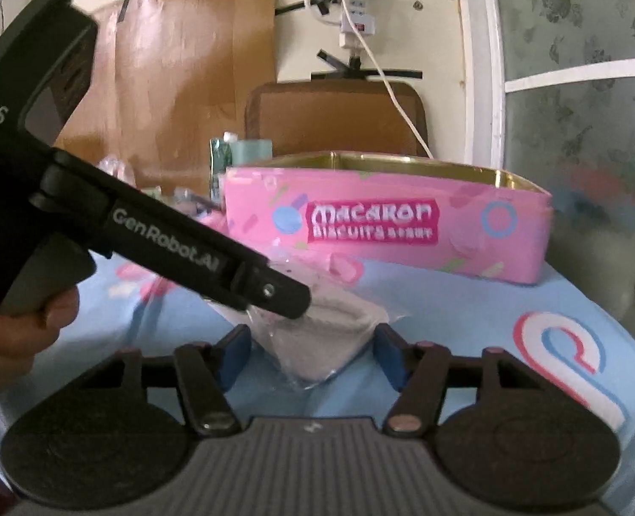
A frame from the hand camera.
Query: From the camera's point of view, how much farther is the point at (505, 46) than the pink tin at (387, 228)?
a. 107 mm
b. 205 mm
Result: b
Query: Give me the direct distance from the pink tin at (387, 228) to the point at (286, 95).
a. 467 mm
b. 787 mm
Result: a
Query: Estimate the camera's range to the point at (185, 357).
a. 81 mm
b. 133 mm
Result: a
